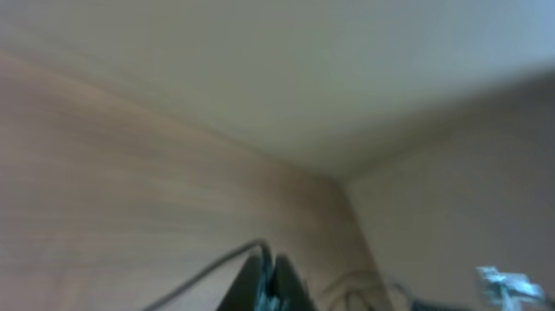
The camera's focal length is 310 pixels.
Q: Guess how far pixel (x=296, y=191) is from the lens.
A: It's about 0.773 m away.
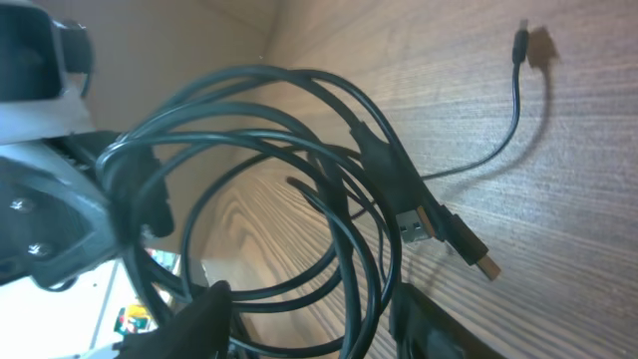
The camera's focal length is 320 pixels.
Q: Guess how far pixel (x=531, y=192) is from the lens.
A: It's about 0.190 m away.
